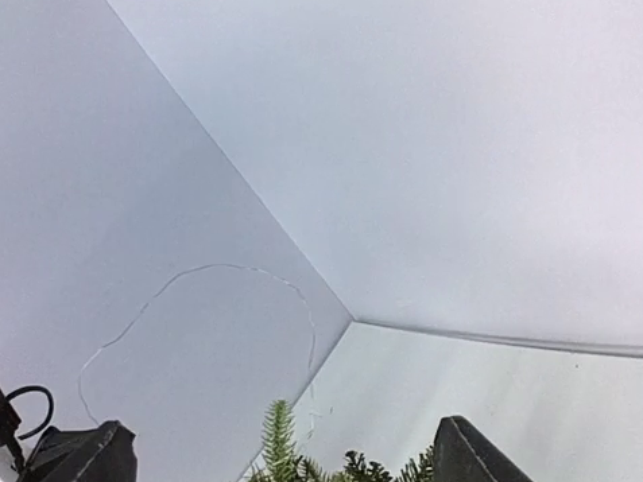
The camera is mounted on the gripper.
How far does the spot at pixel (572,78) sit from the spot at pixel (531,422)? Give it in m.
=> 0.452
Checking: how far is the spot at pixel (609,434) from my camera right now? Give it in m.
=> 0.484
What's the length of the vector from the spot at pixel (609,434) to the spot at pixel (108,308)? Give it in m.
=> 0.720
Where along the depth axis is the spot at pixel (572,78), counting from the camera? Give it in m.
=> 0.363
From where this photo was taken, how far away is the spot at pixel (531,422)? Give it in m.
=> 0.570
How far away from the viewer does the spot at pixel (108,308) sit? Give it in m.
=> 0.639
What is the Euclidean distance between the spot at pixel (570,376) and the spot at pixel (438,186)? Give it in m.
=> 0.337
What's the distance to the spot at pixel (570,376) from the camera position? Give it in m.
=> 0.583
